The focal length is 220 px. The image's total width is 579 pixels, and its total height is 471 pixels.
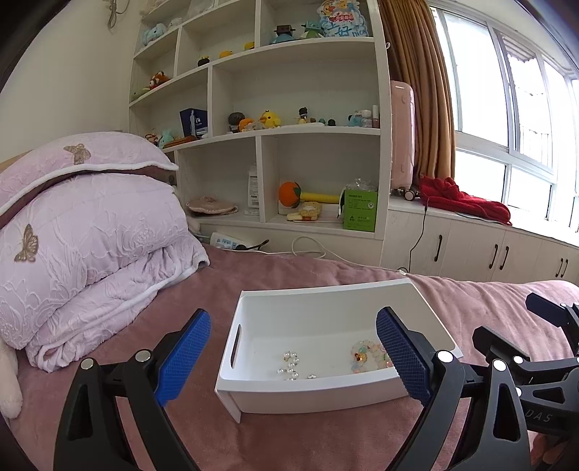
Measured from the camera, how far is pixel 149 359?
0.068m

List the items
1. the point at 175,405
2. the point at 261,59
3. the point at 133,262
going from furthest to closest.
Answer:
the point at 261,59 > the point at 133,262 > the point at 175,405

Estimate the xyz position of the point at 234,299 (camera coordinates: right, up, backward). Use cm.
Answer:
(-12.2, -10.6, -45.9)

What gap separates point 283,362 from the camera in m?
0.332

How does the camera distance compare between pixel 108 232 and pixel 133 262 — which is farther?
pixel 133 262

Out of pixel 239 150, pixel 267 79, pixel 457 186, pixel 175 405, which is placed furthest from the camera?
pixel 457 186

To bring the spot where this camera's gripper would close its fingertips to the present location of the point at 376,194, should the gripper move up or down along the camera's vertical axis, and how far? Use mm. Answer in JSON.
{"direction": "up", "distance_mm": 190}

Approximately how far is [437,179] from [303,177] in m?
0.780

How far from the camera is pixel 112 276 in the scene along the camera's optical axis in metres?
0.354

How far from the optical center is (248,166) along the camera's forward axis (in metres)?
0.806

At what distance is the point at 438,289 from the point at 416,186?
0.806 meters

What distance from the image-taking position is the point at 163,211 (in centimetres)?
42.5

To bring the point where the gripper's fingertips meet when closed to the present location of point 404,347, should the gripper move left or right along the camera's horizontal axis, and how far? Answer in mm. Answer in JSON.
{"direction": "right", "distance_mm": 49}

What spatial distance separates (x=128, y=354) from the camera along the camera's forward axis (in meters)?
0.303

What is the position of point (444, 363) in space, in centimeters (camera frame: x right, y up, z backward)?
(5.9, -4.4, -6.3)

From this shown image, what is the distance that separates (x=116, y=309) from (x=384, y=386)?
0.503 m

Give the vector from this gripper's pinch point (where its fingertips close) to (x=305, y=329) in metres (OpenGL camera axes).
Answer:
(0.024, -0.104, -0.242)

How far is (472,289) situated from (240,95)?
0.988 metres

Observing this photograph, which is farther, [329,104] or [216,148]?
[216,148]

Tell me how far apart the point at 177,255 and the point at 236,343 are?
33.4 centimetres

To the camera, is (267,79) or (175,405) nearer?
(175,405)

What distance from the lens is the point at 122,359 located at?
28.9cm

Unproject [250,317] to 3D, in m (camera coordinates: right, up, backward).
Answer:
(-0.068, -0.112, -0.357)

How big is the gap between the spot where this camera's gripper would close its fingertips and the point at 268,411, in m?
0.208

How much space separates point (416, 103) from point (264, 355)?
138.9 cm

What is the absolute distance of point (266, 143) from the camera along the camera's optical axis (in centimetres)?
64.0

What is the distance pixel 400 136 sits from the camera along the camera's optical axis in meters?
0.889
